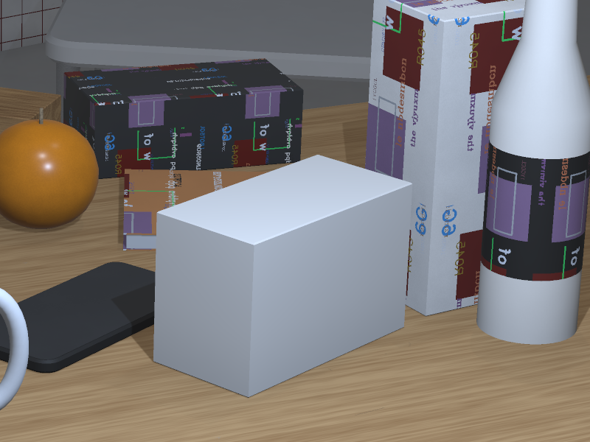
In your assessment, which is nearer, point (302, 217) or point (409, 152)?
point (302, 217)

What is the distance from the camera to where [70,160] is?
1.620m

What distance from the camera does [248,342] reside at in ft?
4.610

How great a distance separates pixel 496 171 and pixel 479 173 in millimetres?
44

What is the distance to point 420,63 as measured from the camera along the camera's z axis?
1500mm

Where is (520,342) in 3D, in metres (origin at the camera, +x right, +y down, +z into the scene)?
(0.132, 0.071, 1.505)

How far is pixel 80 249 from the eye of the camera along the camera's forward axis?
1620 millimetres

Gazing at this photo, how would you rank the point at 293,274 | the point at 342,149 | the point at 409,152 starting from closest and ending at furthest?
the point at 293,274 < the point at 409,152 < the point at 342,149

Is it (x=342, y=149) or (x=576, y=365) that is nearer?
(x=576, y=365)

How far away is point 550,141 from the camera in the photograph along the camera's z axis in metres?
1.461

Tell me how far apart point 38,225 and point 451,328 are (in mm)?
286

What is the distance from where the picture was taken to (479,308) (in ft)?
5.000

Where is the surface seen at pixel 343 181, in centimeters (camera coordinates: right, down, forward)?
(2.8, -2.3, 148.5)

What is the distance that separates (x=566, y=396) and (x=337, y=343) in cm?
13.5

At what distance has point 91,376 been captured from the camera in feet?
4.708

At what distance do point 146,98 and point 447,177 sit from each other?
0.304 metres

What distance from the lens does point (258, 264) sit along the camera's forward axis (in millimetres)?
1392

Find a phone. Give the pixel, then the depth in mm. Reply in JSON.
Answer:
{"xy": [84, 315], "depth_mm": 1497}
